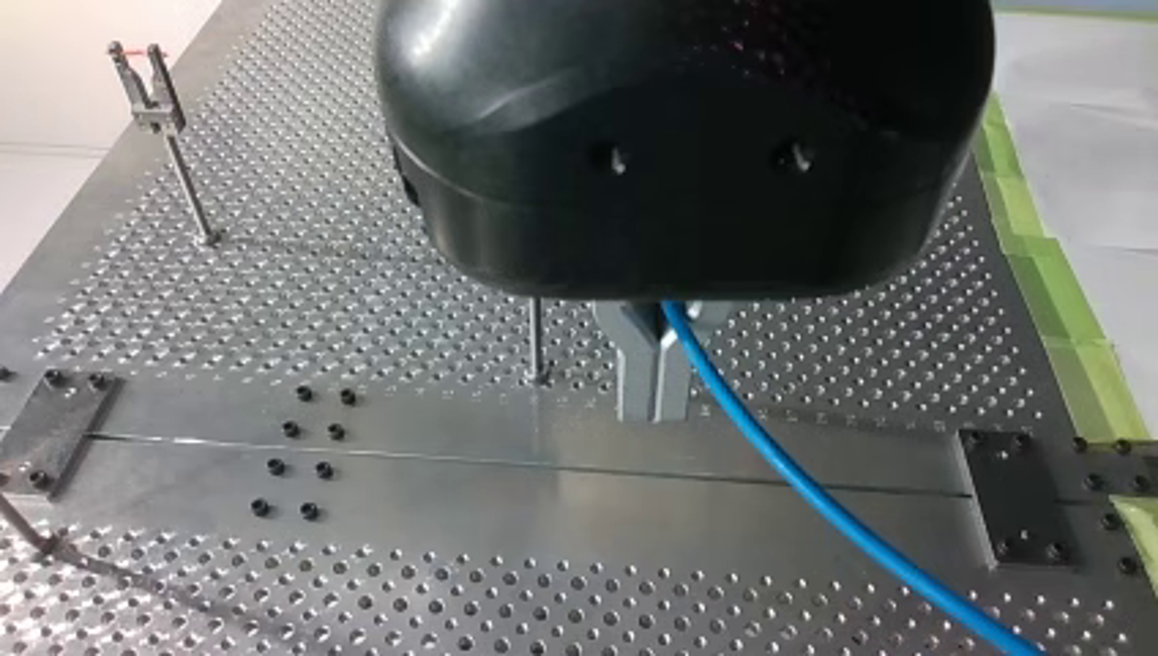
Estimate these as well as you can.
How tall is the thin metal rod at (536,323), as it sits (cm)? 3.7 cm
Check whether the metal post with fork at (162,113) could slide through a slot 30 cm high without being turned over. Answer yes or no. Yes
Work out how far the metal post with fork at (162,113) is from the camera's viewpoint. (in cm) 58.2 cm
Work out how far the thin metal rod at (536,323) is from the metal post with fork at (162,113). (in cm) 30.0 cm
